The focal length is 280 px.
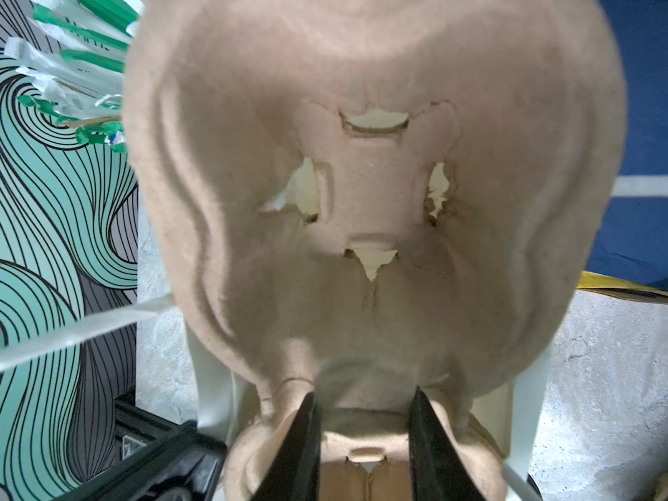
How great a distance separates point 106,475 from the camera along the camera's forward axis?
95mm

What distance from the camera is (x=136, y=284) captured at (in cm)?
60.0

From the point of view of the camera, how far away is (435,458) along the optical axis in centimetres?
6.8

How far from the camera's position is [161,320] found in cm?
52.7

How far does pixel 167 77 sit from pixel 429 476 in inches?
3.99

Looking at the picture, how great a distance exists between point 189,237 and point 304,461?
0.06 m

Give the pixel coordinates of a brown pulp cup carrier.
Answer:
[256, 174]

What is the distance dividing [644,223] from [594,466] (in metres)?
0.24

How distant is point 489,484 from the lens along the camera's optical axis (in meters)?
0.08

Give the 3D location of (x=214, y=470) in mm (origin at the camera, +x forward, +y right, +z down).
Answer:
(100, -39, 69)

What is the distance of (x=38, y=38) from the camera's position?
241mm

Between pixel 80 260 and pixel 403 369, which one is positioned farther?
pixel 80 260

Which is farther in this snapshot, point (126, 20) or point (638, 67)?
point (126, 20)

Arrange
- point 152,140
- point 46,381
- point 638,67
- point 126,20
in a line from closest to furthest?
point 152,140, point 638,67, point 126,20, point 46,381

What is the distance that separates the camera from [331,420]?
0.288 ft

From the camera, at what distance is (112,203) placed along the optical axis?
0.55 metres

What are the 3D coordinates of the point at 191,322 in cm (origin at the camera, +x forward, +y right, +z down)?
(8.4, -3.9, 1.9)

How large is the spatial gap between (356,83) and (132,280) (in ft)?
2.18
